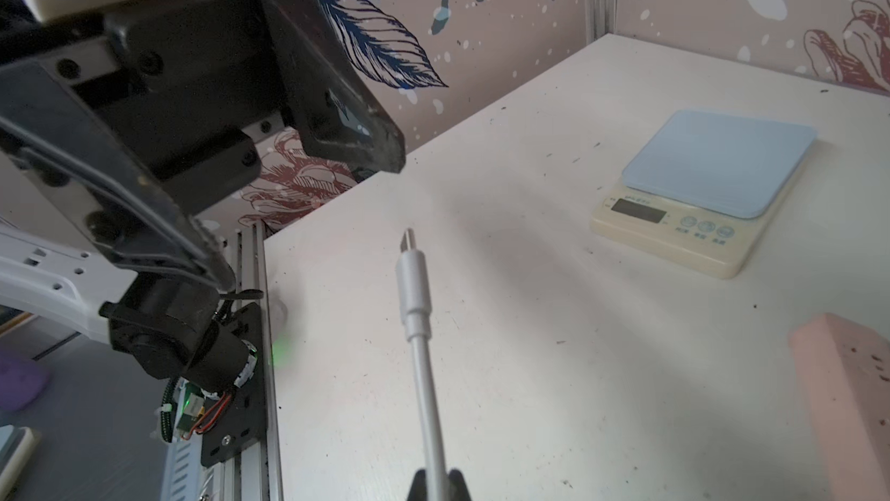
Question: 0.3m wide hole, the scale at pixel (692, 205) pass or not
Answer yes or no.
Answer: Yes.

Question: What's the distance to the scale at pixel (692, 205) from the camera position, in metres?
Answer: 0.343

